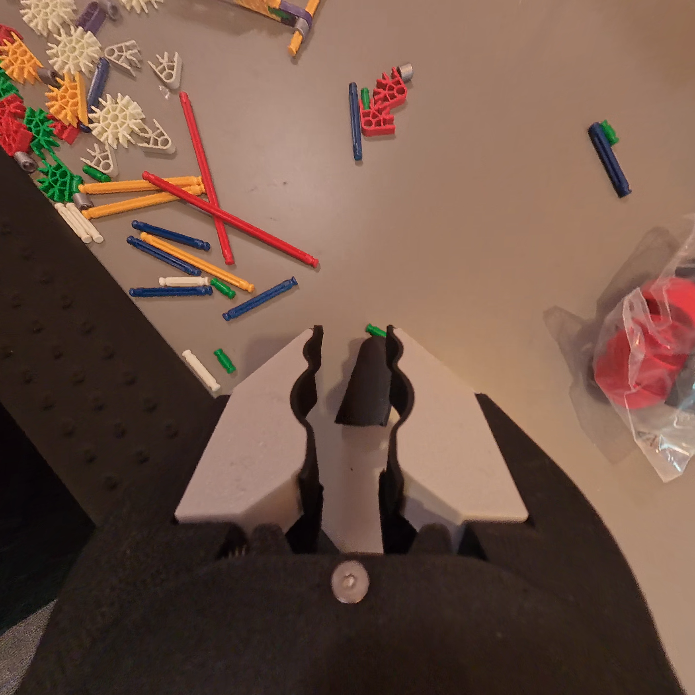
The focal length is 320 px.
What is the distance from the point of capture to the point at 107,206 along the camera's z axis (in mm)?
231

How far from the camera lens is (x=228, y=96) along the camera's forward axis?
9.64 inches

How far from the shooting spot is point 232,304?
0.226 m

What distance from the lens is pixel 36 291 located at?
0.689 ft

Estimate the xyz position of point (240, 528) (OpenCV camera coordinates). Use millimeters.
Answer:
(-21, 35, 61)

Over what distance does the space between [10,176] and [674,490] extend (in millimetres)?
487

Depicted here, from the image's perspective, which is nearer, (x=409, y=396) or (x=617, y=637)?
(x=617, y=637)

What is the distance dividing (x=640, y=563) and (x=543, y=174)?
0.869 feet

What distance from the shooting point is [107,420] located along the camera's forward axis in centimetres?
19.8

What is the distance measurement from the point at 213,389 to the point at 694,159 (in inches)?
14.51

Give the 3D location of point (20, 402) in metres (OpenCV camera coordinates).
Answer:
(-0.201, 0.035, 0.201)

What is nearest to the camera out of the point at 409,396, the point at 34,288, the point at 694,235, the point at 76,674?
the point at 76,674

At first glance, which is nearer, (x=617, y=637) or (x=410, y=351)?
(x=617, y=637)

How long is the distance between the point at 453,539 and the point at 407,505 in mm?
12

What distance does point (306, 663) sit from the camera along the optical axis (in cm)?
4.0

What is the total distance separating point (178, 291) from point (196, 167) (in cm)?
9.3

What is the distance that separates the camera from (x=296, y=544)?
18.8 cm

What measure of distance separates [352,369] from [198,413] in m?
0.102

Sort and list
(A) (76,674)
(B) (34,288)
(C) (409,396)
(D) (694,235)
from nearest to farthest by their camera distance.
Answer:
(A) (76,674) < (C) (409,396) < (D) (694,235) < (B) (34,288)

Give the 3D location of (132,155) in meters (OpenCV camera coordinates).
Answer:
(-0.155, -0.138, 0.242)

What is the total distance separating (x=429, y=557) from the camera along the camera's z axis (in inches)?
2.00

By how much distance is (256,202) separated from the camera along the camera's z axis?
0.769 feet

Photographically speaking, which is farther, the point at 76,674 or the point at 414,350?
the point at 414,350
